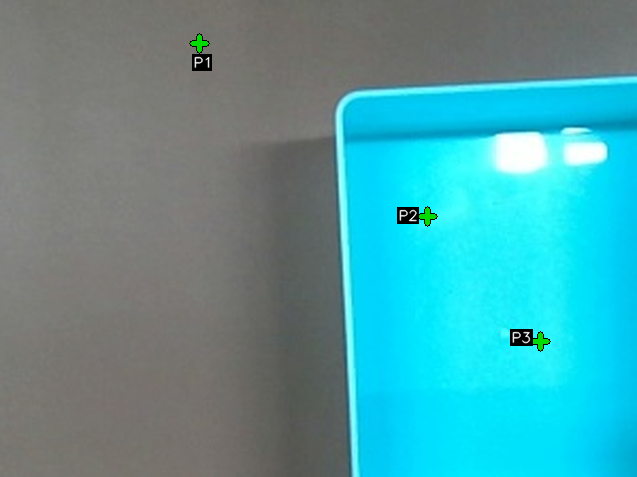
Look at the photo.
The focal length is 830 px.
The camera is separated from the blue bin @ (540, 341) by 601 mm.
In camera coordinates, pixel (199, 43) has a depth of 593 mm.
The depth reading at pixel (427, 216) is 599 mm.
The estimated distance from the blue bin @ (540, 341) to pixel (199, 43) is 324 mm.
